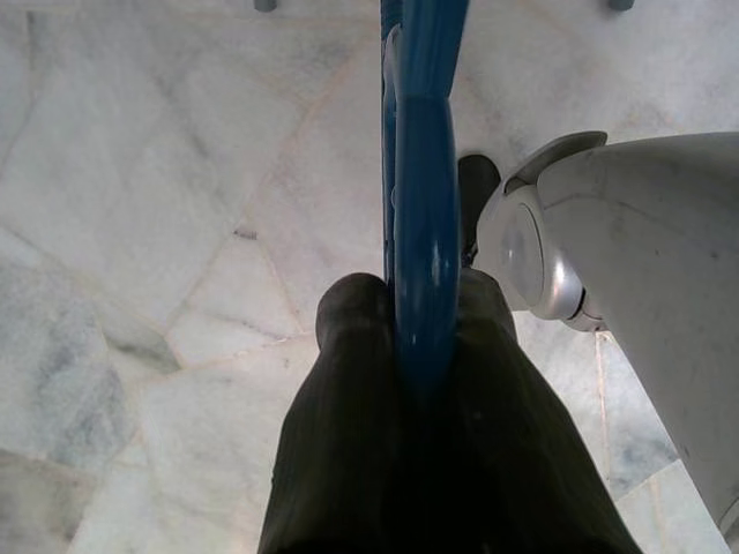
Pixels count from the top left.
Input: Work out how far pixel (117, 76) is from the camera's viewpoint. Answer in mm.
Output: 583 mm.
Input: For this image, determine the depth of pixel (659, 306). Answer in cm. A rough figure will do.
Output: 16 cm.
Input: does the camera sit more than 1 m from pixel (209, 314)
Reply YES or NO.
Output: NO.
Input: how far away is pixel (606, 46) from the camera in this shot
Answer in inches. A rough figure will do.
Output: 20 in.
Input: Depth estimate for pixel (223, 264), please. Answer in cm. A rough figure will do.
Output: 64 cm.
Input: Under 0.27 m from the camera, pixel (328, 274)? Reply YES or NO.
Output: NO.
